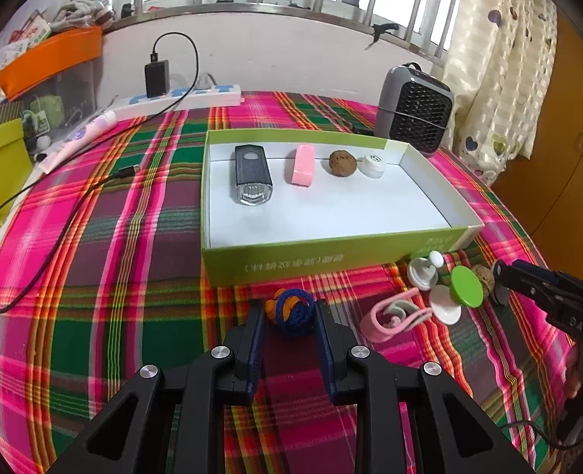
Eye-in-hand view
Between pixel (181, 109) and pixel (382, 66), which is further from where the shot was taken?

pixel (382, 66)

please estimate depth for pixel (369, 196)
Round it.

around 9in

Which object, pixel (367, 351) or pixel (128, 341), has more distance to the camera?

pixel (128, 341)

distance from camera to pixel (268, 285)? Round it.

around 6in

